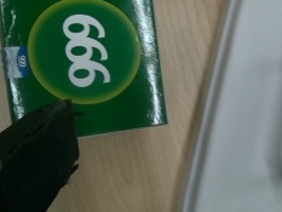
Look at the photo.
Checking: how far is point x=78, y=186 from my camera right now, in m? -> Roughly 0.212 meters.
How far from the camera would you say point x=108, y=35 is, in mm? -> Roughly 137 millimeters.
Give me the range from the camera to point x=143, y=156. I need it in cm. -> Roughly 21.6 centimeters.
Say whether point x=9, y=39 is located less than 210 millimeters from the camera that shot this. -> Yes.
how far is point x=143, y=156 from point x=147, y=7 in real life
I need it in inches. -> Roughly 4.7 inches.
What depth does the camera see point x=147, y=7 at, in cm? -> Roughly 13.9 centimeters.
